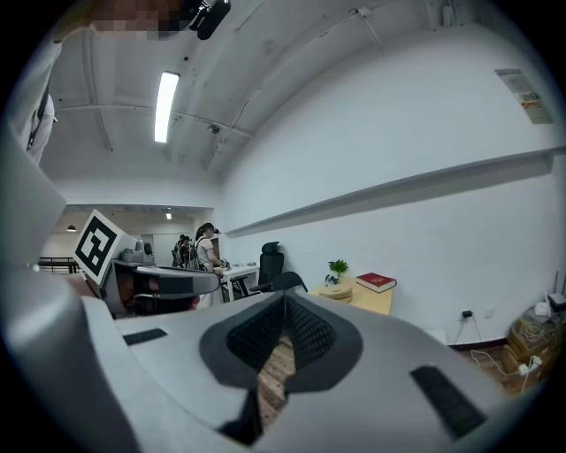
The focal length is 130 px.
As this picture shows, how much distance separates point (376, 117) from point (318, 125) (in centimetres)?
61.1

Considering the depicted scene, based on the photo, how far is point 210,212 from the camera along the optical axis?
3512 millimetres

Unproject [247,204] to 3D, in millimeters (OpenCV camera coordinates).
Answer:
(-663, -372, 2291)

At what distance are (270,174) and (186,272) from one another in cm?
188.0

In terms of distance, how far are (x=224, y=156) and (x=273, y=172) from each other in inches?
72.97

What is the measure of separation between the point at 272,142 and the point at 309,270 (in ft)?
6.074

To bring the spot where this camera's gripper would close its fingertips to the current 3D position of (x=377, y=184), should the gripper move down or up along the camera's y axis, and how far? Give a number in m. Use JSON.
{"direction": "up", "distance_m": 0.369}

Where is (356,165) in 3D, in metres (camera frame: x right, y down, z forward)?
(0.602, -0.503, 0.988)

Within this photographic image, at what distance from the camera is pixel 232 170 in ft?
9.492

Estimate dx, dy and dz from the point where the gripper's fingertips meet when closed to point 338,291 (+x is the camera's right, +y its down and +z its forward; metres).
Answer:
(0.348, 0.366, 0.666)

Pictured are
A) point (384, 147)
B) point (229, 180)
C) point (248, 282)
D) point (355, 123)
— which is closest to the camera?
point (384, 147)

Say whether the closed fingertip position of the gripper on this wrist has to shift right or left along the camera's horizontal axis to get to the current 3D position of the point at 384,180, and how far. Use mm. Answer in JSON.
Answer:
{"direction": "right", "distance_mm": 749}

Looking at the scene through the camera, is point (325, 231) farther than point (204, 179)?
No

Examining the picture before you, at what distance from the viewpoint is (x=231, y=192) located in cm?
286.5

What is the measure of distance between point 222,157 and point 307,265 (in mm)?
3038

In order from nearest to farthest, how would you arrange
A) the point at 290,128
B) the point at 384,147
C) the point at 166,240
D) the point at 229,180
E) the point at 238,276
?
the point at 384,147, the point at 290,128, the point at 238,276, the point at 229,180, the point at 166,240

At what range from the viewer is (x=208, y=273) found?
0.470ft

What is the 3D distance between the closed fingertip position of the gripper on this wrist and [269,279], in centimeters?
172.2

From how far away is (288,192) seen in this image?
1566mm

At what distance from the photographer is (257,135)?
6.987ft

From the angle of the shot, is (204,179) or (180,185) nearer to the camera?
(180,185)

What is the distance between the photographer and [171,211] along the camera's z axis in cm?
457.7

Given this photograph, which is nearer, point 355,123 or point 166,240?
point 355,123

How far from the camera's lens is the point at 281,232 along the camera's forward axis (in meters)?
1.884

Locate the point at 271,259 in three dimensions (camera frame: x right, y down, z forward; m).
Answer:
(-0.175, 0.457, 1.773)

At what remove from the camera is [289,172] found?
5.115ft

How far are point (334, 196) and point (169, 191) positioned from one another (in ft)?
11.172
